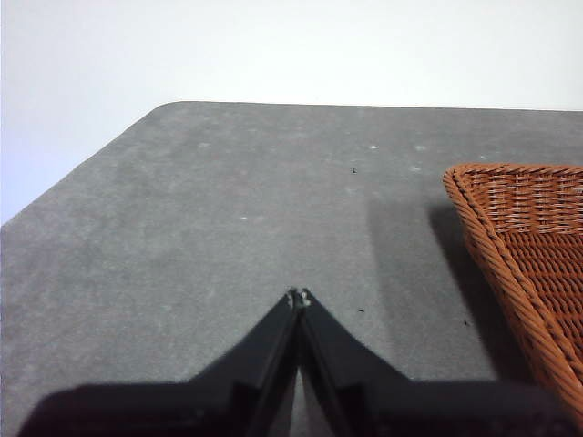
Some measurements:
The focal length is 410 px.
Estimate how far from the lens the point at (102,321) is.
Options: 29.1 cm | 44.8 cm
29.1 cm
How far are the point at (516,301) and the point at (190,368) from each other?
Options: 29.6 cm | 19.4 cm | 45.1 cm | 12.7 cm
19.4 cm
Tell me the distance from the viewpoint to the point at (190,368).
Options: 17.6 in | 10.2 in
10.2 in
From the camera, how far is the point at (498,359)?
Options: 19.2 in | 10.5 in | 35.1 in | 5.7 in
10.5 in
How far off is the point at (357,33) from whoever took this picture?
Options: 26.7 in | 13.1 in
26.7 in
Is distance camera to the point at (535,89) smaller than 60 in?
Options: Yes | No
Yes
